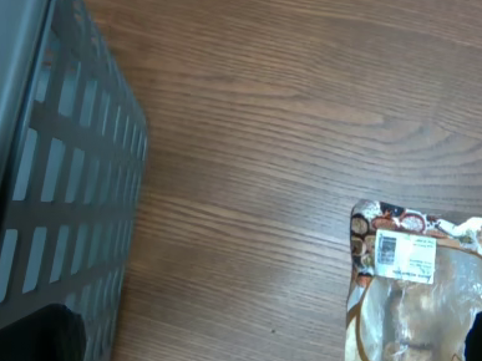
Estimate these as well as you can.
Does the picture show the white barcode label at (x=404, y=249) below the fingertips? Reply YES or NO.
NO
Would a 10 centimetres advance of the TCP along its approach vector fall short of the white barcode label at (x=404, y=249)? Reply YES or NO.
YES
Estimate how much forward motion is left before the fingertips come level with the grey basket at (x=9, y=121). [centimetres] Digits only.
3.0
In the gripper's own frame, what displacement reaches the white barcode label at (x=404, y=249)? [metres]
right 0.111 / down 0.124 / forward 0.211
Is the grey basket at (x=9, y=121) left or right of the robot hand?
left
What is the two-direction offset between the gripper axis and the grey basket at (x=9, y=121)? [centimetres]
left 6.8 / up 4.2
